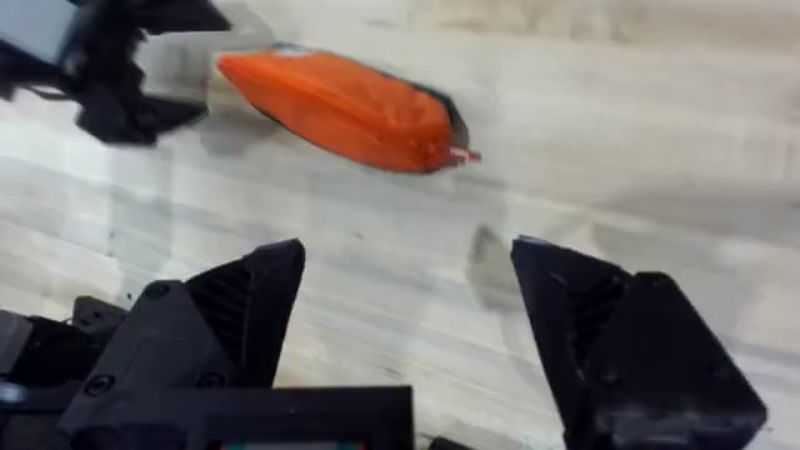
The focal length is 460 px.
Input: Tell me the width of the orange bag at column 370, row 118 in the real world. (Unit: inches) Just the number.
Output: 3.2
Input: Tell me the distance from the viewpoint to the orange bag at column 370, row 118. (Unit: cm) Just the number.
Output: 36.7
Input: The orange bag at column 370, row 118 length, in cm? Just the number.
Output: 25.0
